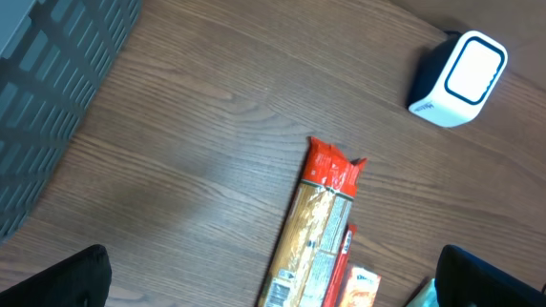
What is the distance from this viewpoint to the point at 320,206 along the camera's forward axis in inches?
16.45

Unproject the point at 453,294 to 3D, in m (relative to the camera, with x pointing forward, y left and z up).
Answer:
(0.081, -0.047, -0.037)

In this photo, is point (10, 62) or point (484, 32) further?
point (484, 32)

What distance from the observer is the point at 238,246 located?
1.379 feet

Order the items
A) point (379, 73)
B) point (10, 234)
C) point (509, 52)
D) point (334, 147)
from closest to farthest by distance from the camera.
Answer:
point (10, 234) < point (334, 147) < point (379, 73) < point (509, 52)

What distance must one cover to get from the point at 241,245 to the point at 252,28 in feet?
1.00

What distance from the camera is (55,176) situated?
36.5cm

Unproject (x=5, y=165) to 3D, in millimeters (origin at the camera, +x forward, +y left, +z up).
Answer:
(218, 192, -9)

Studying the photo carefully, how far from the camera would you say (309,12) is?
470 millimetres

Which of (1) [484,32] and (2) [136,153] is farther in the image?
(1) [484,32]

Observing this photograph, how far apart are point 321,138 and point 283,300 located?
230 millimetres

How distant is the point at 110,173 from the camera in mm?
381

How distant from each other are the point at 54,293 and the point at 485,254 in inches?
25.30

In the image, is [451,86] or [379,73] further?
[379,73]

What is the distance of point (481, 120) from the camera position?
55.1cm

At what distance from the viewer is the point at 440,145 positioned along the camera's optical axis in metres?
0.52

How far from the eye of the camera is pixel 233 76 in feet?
1.41

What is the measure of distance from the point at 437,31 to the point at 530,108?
24.2 cm

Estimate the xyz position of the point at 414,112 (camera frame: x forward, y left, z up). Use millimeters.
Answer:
(501, -229, 67)

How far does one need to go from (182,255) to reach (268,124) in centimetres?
21.1

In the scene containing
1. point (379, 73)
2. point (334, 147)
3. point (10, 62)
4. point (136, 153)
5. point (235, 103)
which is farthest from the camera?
point (379, 73)

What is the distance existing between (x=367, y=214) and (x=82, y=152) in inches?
15.84

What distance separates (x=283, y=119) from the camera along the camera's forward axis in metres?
0.45
